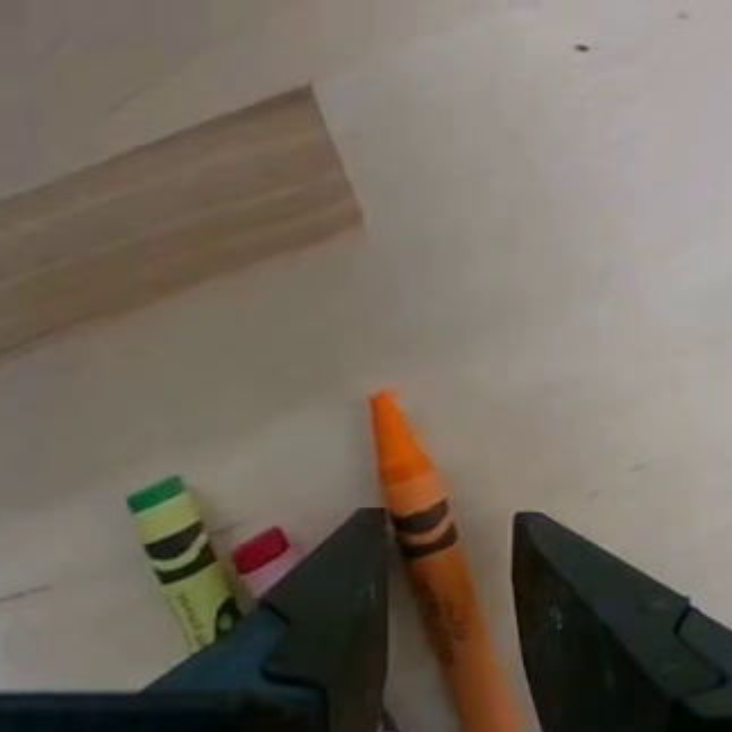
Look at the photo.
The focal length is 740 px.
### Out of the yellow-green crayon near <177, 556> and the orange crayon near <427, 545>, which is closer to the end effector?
Looks like the orange crayon.

